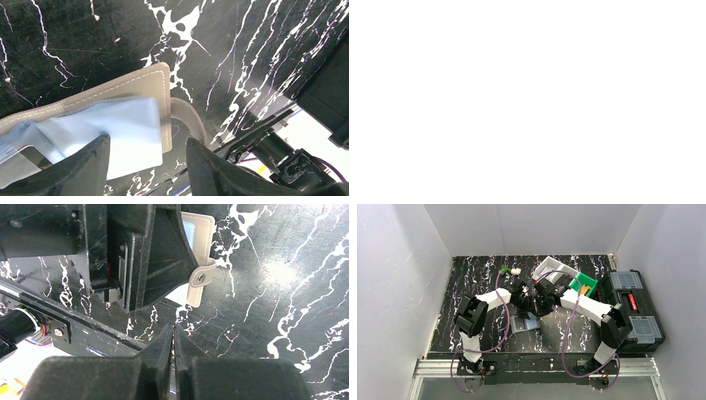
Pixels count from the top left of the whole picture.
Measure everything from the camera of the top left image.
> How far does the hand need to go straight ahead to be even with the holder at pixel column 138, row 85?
About 0.014 metres.
